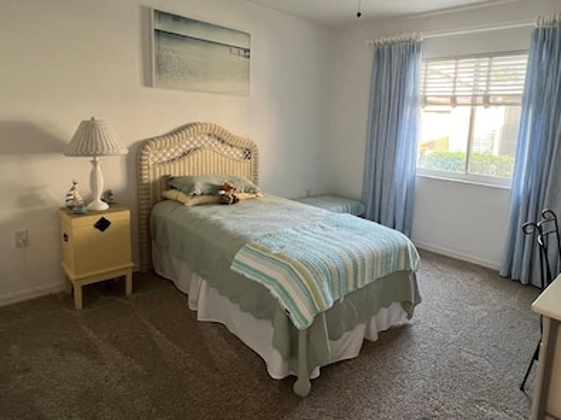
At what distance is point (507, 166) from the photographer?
10.5 feet

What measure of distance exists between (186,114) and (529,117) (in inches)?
125

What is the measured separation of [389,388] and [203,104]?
114 inches

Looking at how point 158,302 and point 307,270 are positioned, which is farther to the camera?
point 158,302

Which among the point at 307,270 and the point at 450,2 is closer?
the point at 307,270

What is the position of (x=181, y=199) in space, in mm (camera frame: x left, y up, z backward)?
(803, 117, -3194)

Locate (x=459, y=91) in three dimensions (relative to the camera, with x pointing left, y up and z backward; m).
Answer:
(-1.90, 1.26, -3.40)

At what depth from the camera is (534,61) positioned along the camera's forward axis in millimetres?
2720

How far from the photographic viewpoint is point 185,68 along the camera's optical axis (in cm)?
334

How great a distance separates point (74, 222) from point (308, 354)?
6.15 ft

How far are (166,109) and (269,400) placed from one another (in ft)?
8.36

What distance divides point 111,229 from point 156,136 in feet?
3.06

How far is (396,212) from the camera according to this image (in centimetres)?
398

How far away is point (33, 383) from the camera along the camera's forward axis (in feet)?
7.08

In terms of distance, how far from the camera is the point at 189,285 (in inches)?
116

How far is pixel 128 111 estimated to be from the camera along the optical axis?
125 inches

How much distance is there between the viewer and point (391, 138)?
3.88m

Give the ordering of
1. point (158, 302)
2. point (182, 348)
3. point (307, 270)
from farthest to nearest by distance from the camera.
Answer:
1. point (158, 302)
2. point (182, 348)
3. point (307, 270)

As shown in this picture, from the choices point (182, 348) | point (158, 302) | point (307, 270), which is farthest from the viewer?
point (158, 302)

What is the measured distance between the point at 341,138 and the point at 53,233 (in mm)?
3148

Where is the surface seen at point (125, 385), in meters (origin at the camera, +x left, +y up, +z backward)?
(0.77, -0.89, -2.11)

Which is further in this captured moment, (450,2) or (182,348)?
(450,2)

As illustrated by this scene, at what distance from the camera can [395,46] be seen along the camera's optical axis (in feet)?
12.1
